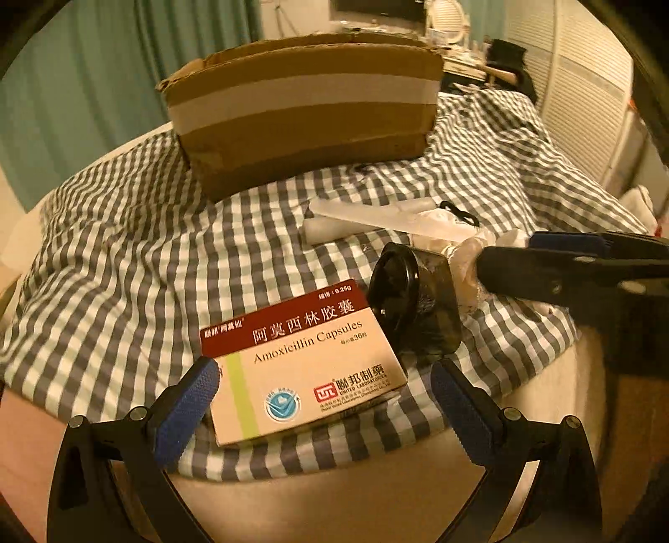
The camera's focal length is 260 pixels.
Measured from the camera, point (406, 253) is 14.5 cm away.
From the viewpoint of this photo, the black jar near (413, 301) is 13.6 cm away.
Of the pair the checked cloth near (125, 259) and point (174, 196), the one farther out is point (174, 196).
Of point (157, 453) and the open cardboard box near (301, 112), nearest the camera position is point (157, 453).
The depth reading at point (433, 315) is 13.8 cm.
